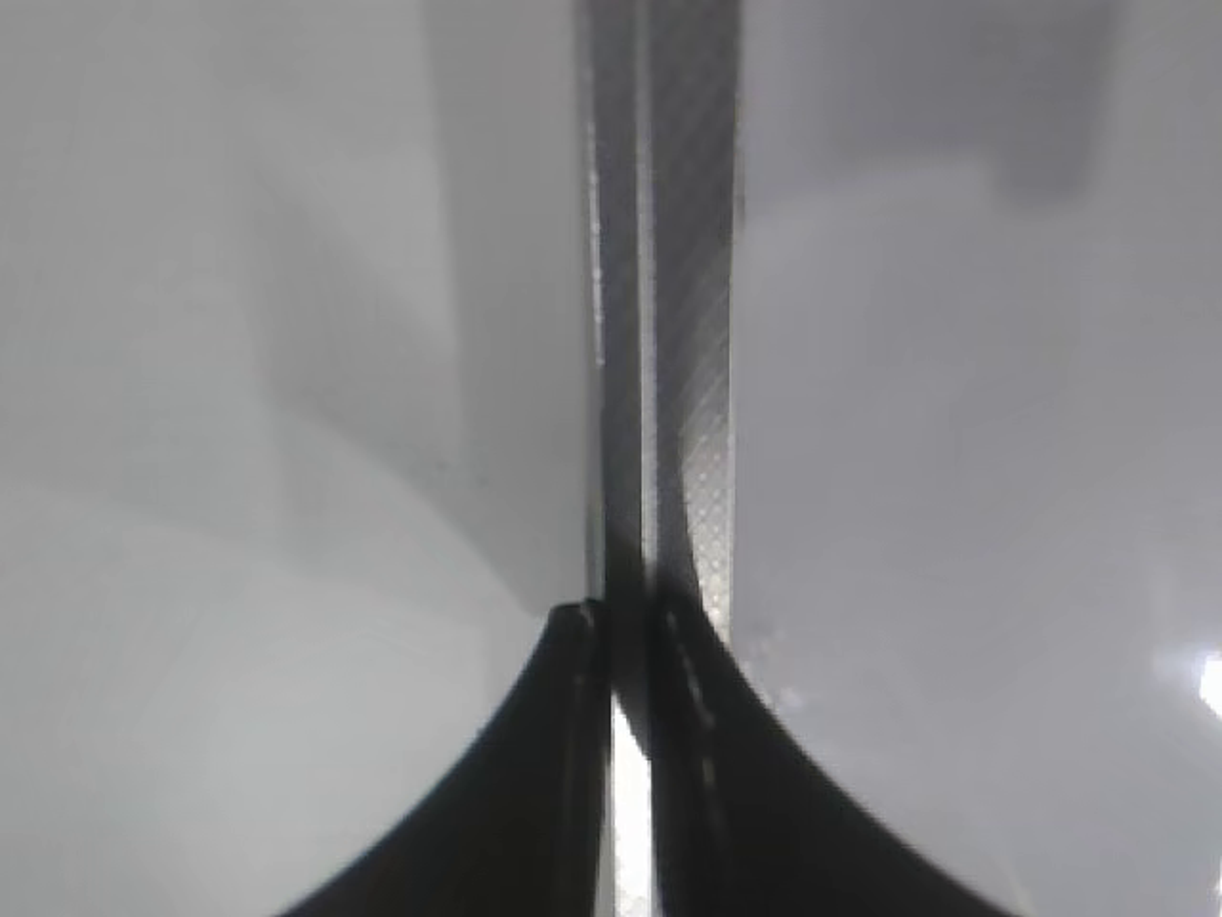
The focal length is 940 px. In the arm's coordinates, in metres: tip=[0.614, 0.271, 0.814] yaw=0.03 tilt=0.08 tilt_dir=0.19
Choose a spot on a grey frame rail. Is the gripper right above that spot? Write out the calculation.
Grey frame rail: pixel (669, 285)
Spot straight below the gripper: (627, 672)
Error right in the image ≈ 0.004 m
Error up in the image ≈ 0.054 m
Image right, in the arm's axes = (cos(yaw), sin(yaw)) = (cos(0.03), sin(0.03)) = (1.000, 0.030)
Image up, in the arm's axes = (-sin(yaw), cos(yaw)) = (-0.030, 1.000)
Move = error right · image right + error up · image up = 0.004 · (1.000, 0.030) + 0.054 · (-0.030, 1.000) = (0.002, 0.054) m
Goal = tip + move = (0.614, 0.271) + (0.002, 0.054) = (0.616, 0.325) m
Distance to move = √(0.002² + 0.054²) = 0.054 m
Lined up (within 0.02 m)? 0.054 ≥ 0.02, so no
